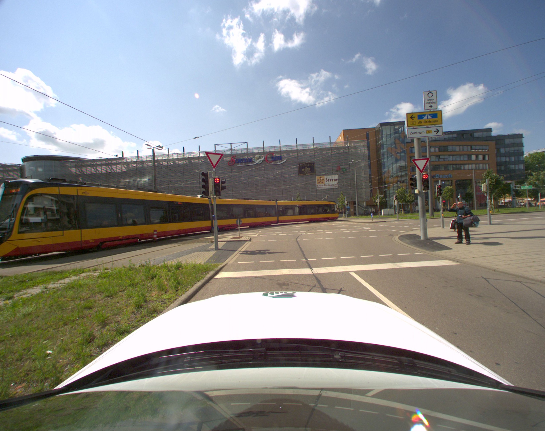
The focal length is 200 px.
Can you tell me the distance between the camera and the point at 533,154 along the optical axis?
77.2 m

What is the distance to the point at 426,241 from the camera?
31.2 ft

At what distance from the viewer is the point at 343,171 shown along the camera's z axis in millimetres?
63674

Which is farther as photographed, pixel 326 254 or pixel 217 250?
pixel 217 250

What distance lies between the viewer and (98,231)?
33.7ft

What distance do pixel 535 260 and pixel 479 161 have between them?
3657 inches

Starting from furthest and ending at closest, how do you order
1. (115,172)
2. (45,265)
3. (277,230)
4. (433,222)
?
(115,172) > (433,222) > (277,230) > (45,265)

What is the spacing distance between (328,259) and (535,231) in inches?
450

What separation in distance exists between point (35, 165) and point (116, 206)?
90747mm

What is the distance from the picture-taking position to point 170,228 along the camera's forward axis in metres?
14.7

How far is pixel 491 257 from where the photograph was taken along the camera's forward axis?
5.92 meters

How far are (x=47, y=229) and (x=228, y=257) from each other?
8.15 metres

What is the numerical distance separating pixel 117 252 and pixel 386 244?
1268 cm

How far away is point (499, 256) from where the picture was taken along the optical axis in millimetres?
5953

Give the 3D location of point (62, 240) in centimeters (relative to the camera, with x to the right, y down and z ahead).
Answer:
(-945, 113, 900)

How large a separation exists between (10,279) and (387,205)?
2934 inches

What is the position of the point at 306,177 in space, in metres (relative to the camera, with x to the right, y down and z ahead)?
(9.36, -11.50, 64.42)

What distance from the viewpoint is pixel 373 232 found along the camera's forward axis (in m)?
14.6

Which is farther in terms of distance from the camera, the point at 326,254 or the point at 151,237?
the point at 151,237

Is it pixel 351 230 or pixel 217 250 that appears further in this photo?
pixel 351 230

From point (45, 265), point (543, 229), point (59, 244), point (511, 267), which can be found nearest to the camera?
point (511, 267)

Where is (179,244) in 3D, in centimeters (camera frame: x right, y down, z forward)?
(-553, 170, 1170)

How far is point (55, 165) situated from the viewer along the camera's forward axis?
6975 centimetres
